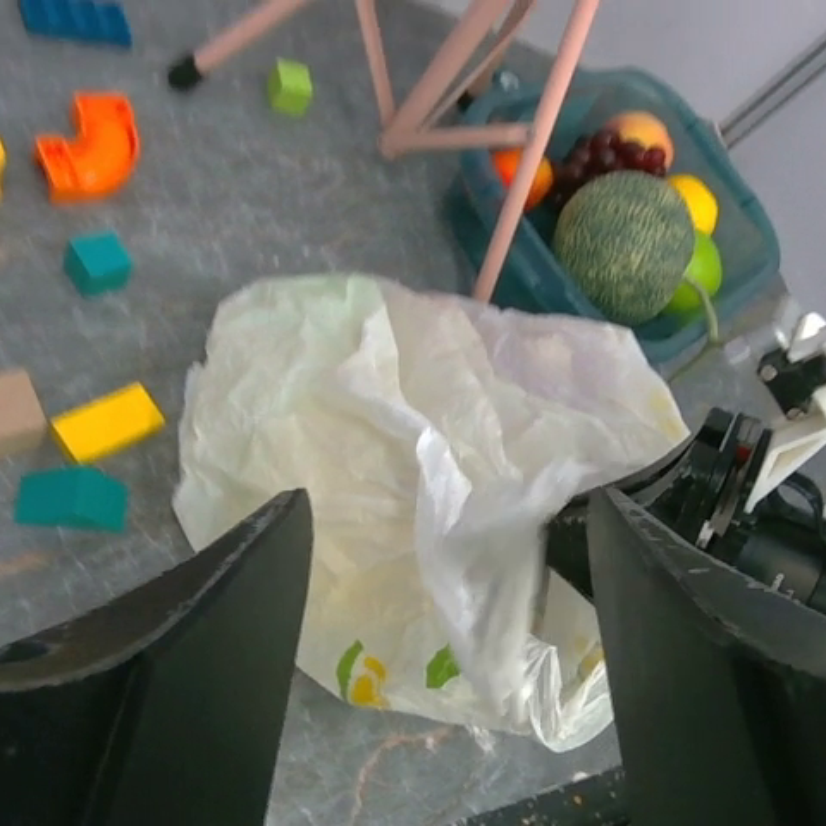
Tell me: which way should the gripper move sideways to line up with the plain wooden cube near x=4, y=420, left or right?
left
left or right: which way does the bag near x=379, y=388 go to reach the small yellow block near x=121, y=417?
left
Along the horizontal axis, does the gripper sit right of the teal block near x=69, y=498? True or false?
True.
